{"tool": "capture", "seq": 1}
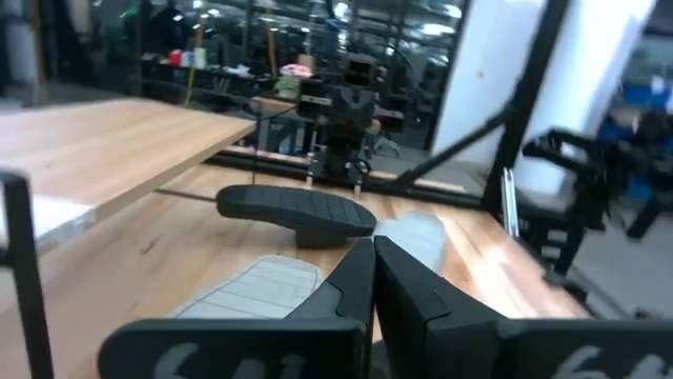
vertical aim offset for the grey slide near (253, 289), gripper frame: down: 4.8 inches
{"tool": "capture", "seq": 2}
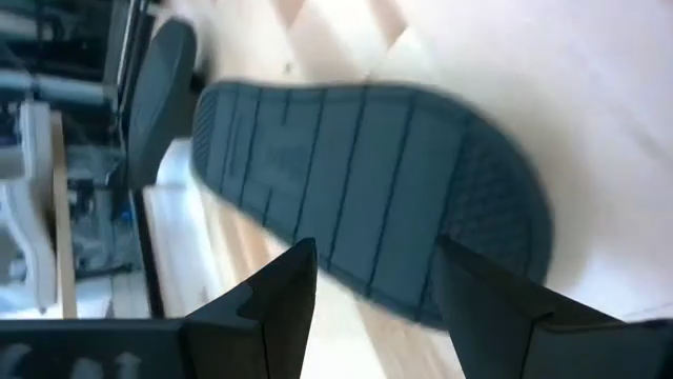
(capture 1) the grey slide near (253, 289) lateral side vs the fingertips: left
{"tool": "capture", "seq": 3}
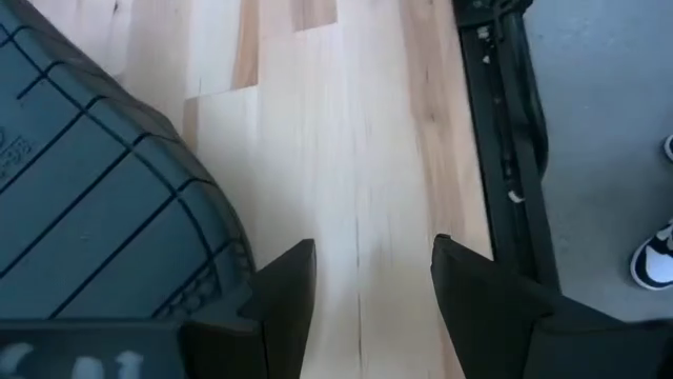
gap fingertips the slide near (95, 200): 3.9 inches
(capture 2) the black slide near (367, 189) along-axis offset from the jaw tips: 2.3 inches
